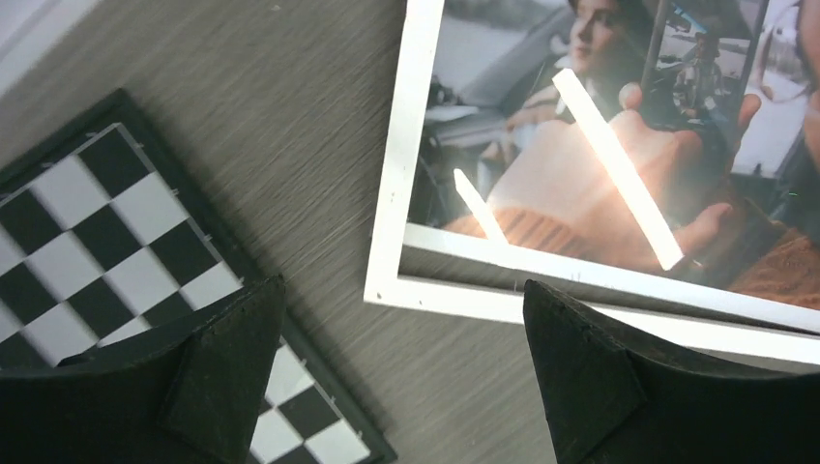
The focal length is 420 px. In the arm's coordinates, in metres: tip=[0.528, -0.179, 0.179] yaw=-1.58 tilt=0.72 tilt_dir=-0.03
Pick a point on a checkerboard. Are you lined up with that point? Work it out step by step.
Checkerboard: at (115, 263)
Spot straight below the gripper: (401, 230)
Offset right in the picture ≈ -0.191 m
Offset up in the picture ≈ -0.020 m
Picture right, in the arm's axes = (cos(yaw), sin(yaw)) = (cos(-1.58), sin(-1.58)) = (-0.009, -1.000)
Picture up, in the arm's axes = (-sin(yaw), cos(yaw)) = (1.000, -0.009)
Move = offset right × picture right + offset up × picture up = -0.191 × (-0.009, -1.000) + (-0.020) × (1.000, -0.009) = (-0.018, 0.191) m
Goal = tip + move = (0.528, -0.179) + (-0.018, 0.191) = (0.510, 0.012) m
Distance to move = √((-0.018)² + 0.191²) = 0.192 m
Lined up (within 0.02 m)? 0.192 ≥ 0.02, so no
